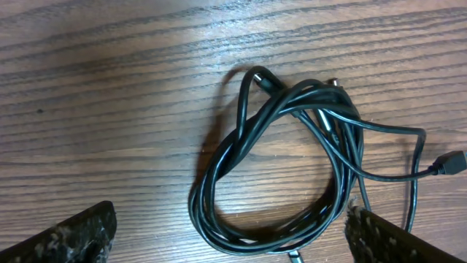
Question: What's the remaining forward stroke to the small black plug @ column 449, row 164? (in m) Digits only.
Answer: 0.09

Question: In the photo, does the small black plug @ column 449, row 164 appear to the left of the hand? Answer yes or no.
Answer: No

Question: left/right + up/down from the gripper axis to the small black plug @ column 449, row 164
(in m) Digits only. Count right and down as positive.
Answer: 0.18, 0.04

